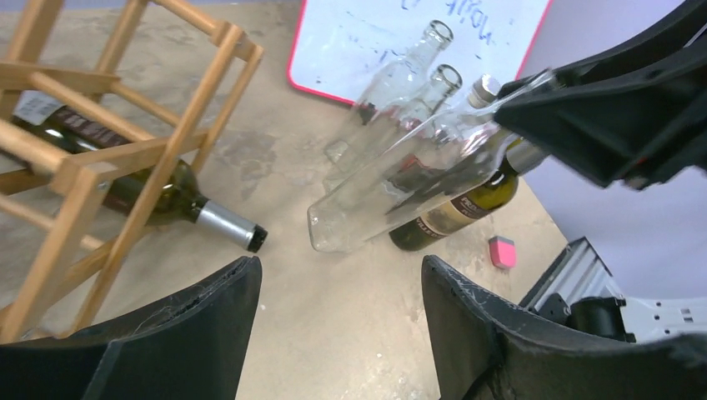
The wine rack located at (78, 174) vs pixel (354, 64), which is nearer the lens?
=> wine rack located at (78, 174)
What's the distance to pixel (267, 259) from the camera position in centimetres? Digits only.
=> 45
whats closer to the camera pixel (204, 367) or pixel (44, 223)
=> pixel (204, 367)
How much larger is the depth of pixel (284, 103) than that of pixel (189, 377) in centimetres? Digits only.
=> 49
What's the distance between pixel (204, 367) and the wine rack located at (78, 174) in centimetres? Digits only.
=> 15
